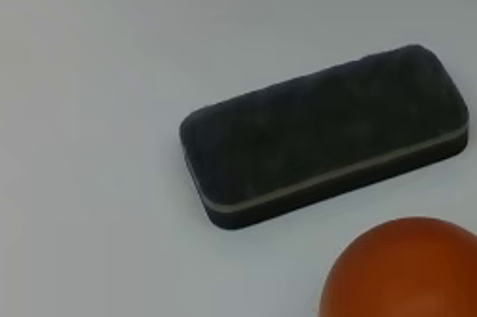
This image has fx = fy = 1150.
How far off is the peach fruit at column 415, row 312 from whoever took this picture? No need to be exact.
338 mm.
Along whichever side is longest, how long is the eraser at column 324, row 133? No need to be exact.
104 mm.
